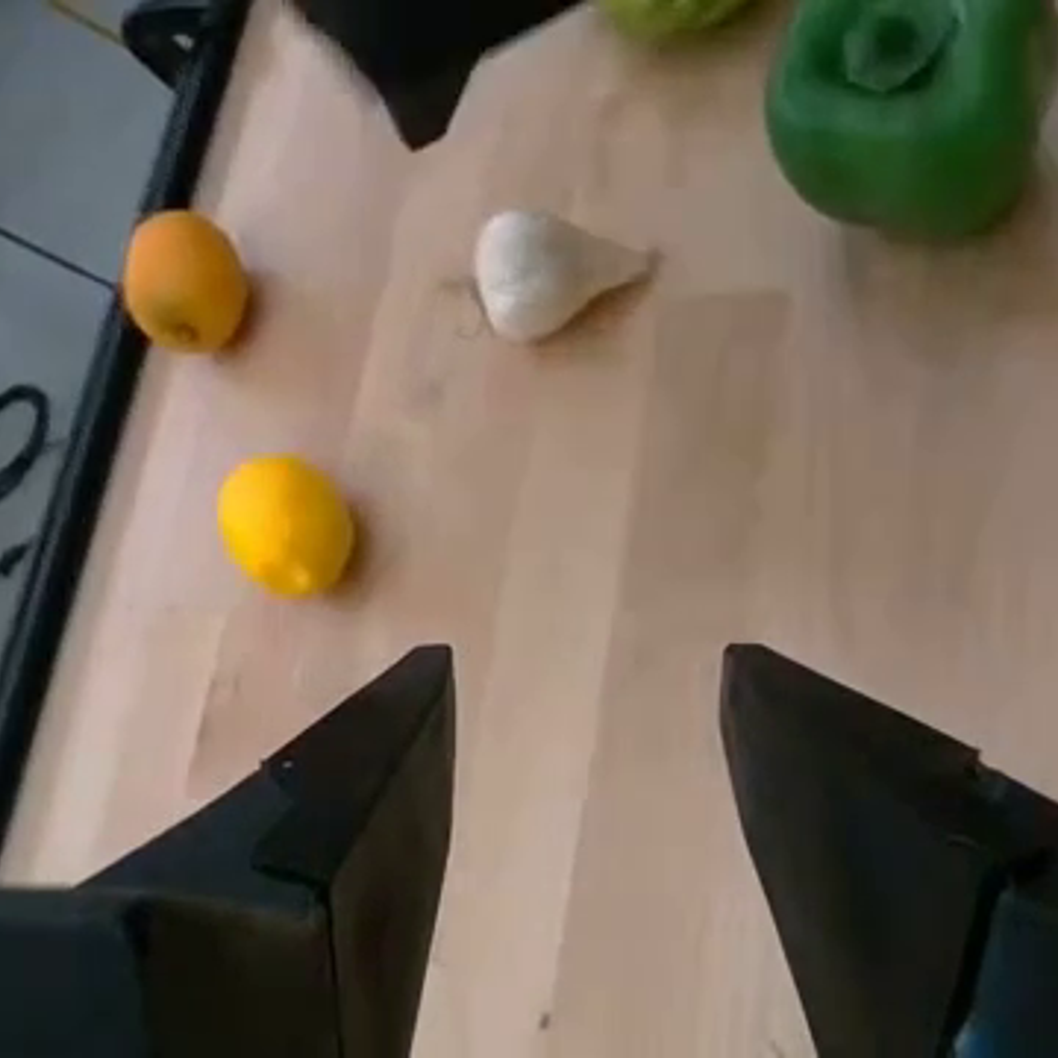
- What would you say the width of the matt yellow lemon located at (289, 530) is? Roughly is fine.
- That'd be about 6 centimeters.
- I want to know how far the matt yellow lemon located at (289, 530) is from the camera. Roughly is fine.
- Maybe 37 centimeters.
